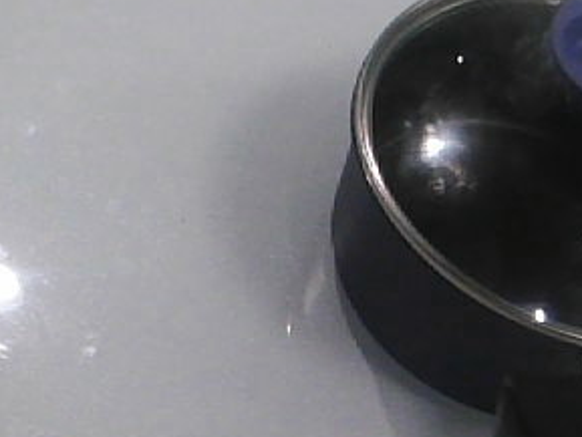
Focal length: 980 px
depth reading for the surface at (172, 248): 43 cm.
the surface at (431, 47) z-depth: 39 cm.
distance the surface at (154, 27) to the surface at (172, 248): 13 cm.
the surface at (264, 325) depth: 41 cm.
